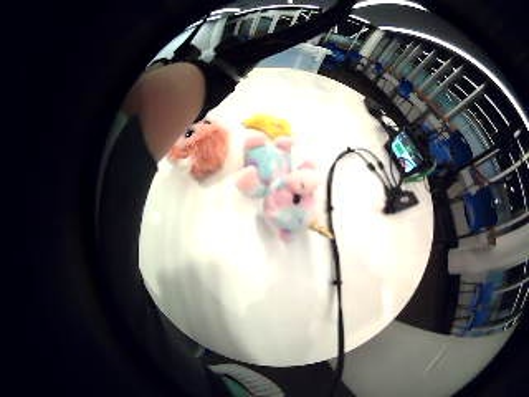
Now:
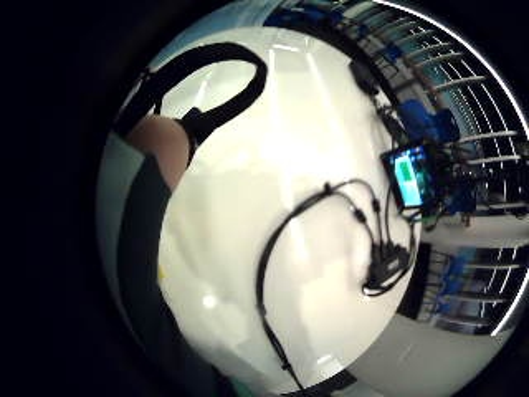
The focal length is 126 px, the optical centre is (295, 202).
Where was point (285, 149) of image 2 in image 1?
[327, 129]
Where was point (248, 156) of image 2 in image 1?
[310, 127]
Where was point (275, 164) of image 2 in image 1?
[322, 132]
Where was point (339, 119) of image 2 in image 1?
[356, 124]
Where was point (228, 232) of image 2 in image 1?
[298, 149]
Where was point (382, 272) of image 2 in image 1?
[396, 202]
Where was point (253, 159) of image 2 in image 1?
[312, 129]
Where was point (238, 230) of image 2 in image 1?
[303, 149]
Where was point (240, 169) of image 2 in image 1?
[306, 130]
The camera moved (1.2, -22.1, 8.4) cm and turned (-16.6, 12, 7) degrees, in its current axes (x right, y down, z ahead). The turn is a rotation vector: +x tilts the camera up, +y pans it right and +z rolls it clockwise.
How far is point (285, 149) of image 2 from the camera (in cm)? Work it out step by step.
Match in image 1: (327, 129)
Lens distortion: too large to triangulate
Depth ≈ 16.4 cm
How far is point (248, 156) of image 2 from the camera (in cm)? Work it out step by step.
Match in image 1: (310, 127)
Lens distortion: too large to triangulate
Depth ≈ 14.6 cm
